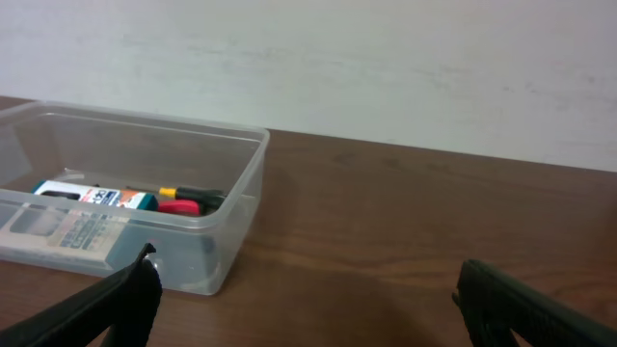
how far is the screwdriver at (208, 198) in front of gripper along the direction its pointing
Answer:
Approx. 25 cm
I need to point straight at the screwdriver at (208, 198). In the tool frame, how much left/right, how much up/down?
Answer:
12 cm to the left, 11 cm down
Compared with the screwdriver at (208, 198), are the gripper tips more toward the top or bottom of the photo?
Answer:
Bottom
